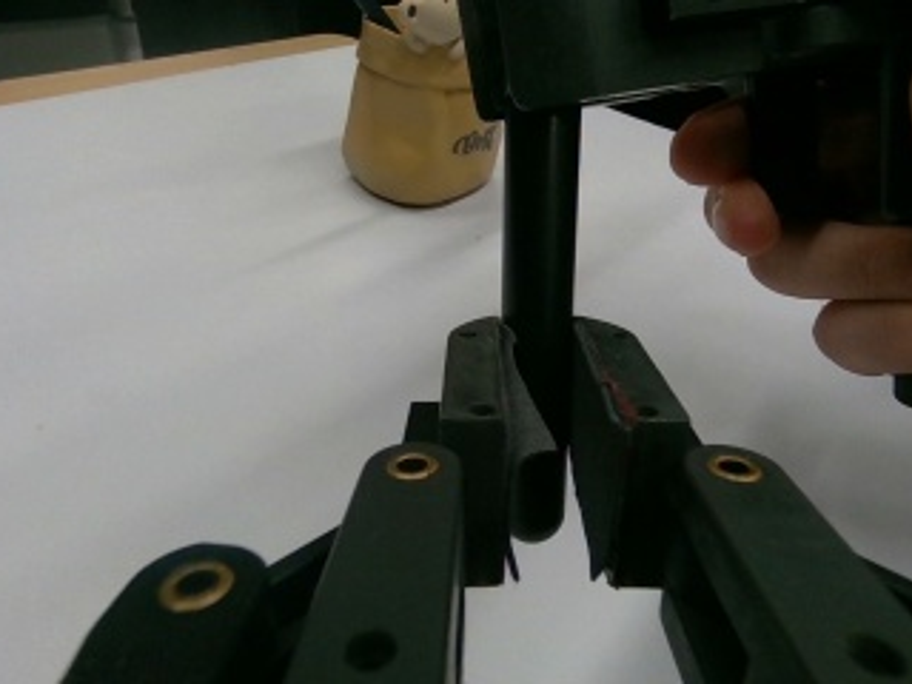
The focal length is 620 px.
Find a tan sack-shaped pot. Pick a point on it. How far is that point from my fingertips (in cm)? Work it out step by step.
Where the fingertips would meet: at (529, 383), depth ≈ 11.4 cm
Tan sack-shaped pot: at (420, 143), depth ≈ 29.1 cm
Ahead = object depth − fingertip depth = 29.1 − 11.4 = 17.7 cm
Right of the fingertips ≈ -3.6 cm
Down from the fingertips ≈ -10.1 cm
Distance = √(ahead² + right² + down²) = √(17.7² + (-3.6)² + (-10.1)²) = 20.7 cm
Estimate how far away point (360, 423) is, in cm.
20.2
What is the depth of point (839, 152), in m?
0.15
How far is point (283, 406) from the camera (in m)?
0.20
